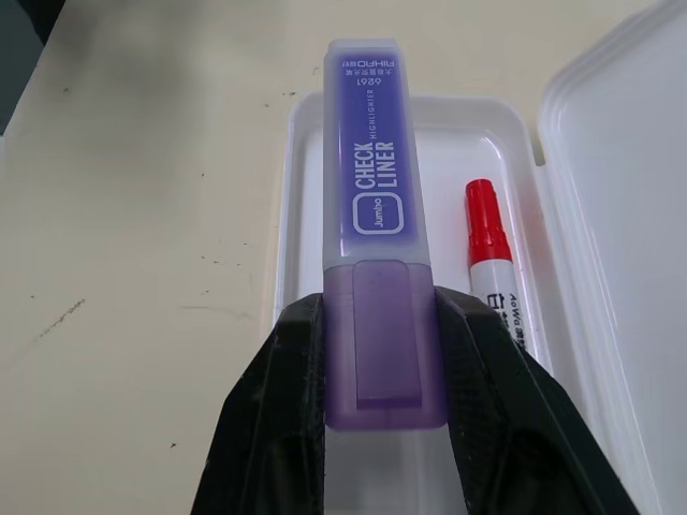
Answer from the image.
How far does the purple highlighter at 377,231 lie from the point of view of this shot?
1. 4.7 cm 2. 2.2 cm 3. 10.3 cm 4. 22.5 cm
3
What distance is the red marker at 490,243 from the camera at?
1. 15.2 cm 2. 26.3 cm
1
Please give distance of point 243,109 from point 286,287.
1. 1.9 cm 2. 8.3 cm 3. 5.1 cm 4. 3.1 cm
2
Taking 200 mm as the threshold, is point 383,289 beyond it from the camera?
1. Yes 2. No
2
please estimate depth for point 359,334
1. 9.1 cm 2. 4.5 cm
1
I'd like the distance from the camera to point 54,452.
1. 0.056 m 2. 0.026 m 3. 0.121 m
3
